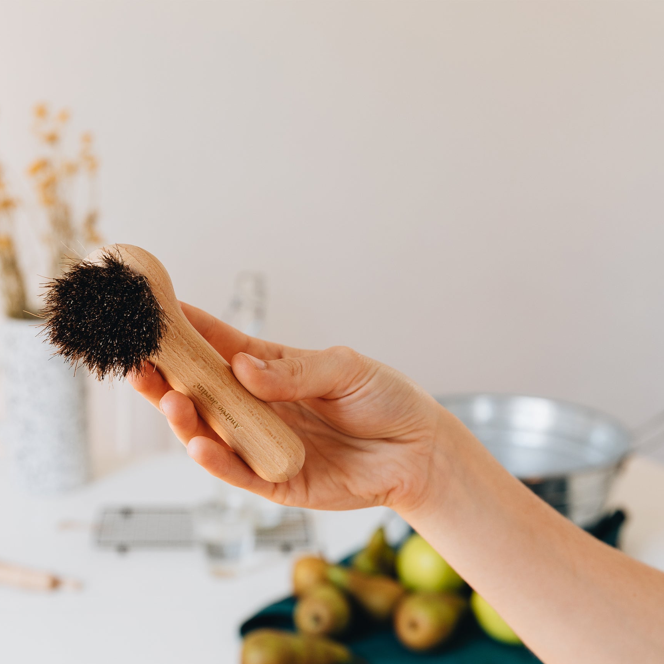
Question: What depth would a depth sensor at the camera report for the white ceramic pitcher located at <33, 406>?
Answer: 3.7 feet

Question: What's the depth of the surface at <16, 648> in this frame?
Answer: 2.9 feet

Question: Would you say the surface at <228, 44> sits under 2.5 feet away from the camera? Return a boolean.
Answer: false

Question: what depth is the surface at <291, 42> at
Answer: 5.2 feet

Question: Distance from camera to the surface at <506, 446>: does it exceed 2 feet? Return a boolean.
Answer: true

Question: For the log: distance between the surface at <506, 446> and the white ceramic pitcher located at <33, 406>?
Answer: 1.7 feet

